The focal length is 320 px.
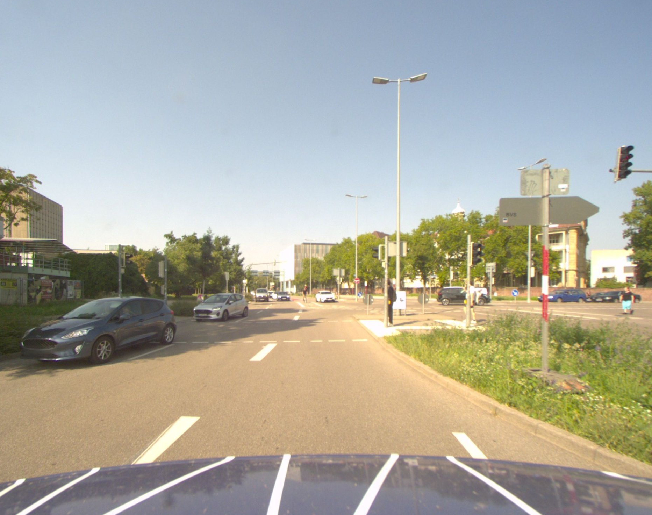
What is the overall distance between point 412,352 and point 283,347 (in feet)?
12.1

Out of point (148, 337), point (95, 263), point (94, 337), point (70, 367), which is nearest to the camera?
point (70, 367)

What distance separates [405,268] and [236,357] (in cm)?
7606

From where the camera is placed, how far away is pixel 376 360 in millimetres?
7230

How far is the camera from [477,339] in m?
6.91

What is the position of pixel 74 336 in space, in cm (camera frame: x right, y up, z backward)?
(-526, -162, -589)

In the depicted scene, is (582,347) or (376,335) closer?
(582,347)

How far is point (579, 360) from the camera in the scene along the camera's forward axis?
6036 mm

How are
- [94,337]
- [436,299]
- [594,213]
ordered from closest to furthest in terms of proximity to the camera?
[594,213]
[94,337]
[436,299]

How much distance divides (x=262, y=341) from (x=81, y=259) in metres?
39.3

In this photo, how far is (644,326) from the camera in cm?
1370

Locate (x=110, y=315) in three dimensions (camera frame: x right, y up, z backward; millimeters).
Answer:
(-5872, -1563, -7862)

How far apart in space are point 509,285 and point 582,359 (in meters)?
82.2

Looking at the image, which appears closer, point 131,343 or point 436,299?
point 131,343

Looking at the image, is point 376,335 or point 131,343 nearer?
point 131,343

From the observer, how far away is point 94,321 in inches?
261

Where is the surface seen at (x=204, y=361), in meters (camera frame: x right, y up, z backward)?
(-2.95, -2.50, -7.13)

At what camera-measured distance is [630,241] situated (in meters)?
72.4

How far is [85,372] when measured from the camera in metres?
6.02

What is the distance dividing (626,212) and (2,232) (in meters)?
94.9

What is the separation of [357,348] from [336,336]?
2.33 meters

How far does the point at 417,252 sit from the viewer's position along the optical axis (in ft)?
198

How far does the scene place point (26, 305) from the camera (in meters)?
16.3
